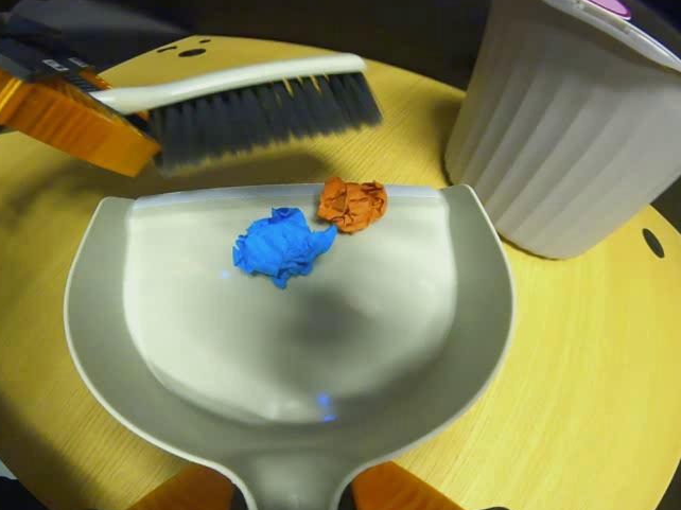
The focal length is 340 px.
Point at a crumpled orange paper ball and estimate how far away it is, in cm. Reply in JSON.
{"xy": [352, 204], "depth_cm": 17.5}
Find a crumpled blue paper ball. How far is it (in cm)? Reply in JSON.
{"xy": [280, 245], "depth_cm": 17.4}
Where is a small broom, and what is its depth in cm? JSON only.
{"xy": [248, 102], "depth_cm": 15.1}
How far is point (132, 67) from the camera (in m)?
0.485
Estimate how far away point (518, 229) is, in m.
0.244
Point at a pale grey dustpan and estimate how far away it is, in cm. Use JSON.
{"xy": [291, 330], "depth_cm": 17.1}
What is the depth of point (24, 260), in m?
0.262
